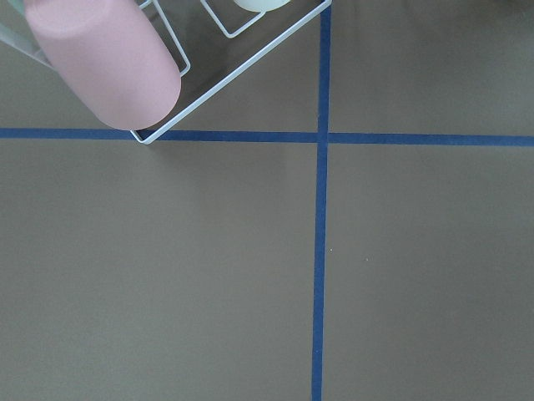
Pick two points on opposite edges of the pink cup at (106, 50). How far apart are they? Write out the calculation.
Physical span ≈ 7.0 cm
Edges: (63, 79), (150, 22)
Span in the image = √((150 - 63)² + (79 - 22)²) = 104 px
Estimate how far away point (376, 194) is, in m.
0.369
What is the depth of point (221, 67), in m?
0.370
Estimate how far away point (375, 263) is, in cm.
37.1
